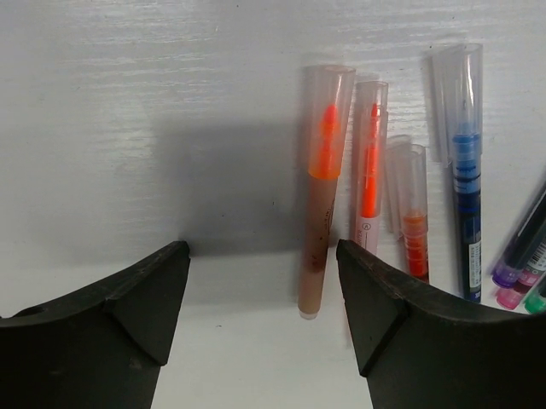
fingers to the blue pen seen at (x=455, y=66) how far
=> Around 10.1cm, I'd say.
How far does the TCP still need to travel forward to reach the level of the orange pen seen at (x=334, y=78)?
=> I'd say 2.5cm.
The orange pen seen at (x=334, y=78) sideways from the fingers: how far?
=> It's 2.6cm right.
